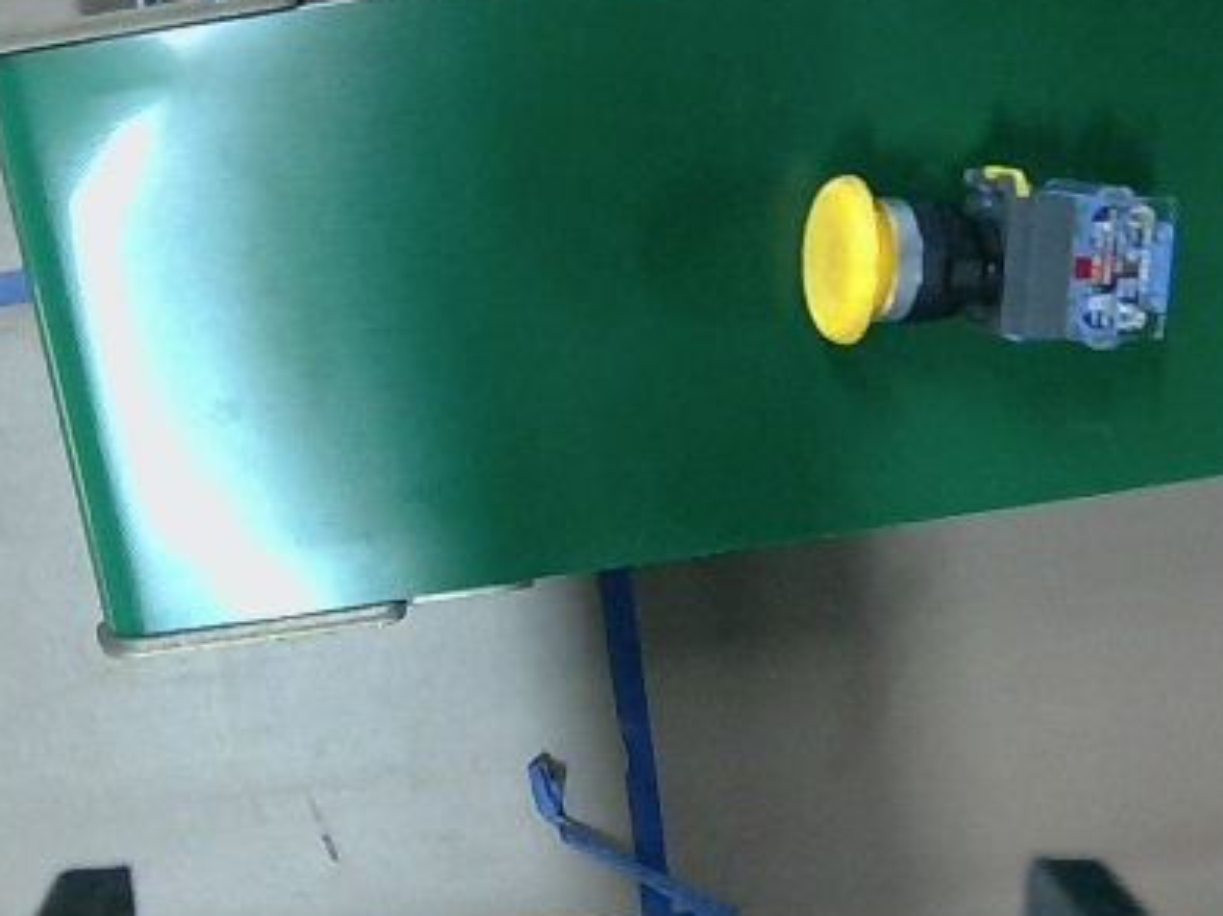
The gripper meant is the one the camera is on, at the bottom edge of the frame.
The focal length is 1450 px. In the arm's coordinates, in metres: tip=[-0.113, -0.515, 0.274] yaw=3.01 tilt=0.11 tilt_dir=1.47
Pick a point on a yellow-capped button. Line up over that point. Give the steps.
Yellow-capped button: pixel (852, 242)
Going straight down, the gripper lands at: (521, 413)
Error right in the image ≈ 0.073 m
Error up in the image ≈ 0.046 m
Image right, in the arm's axes = (cos(yaw), sin(yaw)) = (cos(3.01), sin(3.01)) = (-0.991, 0.131)
Image up, in the arm's axes = (-sin(yaw), cos(yaw)) = (-0.131, -0.991)
Move = error right × image right + error up × image up = 0.073 × (-0.991, 0.131) + 0.046 × (-0.131, -0.991) = (-0.078, -0.036) m
Goal = tip + move = (-0.113, -0.515) + (-0.078, -0.036) = (-0.191, -0.551) m
Distance to move = √((-0.078)² + (-0.036)²) = 0.086 m
Lined up before the move (within 0.02 m)? 0.086 ≥ 0.02, so no
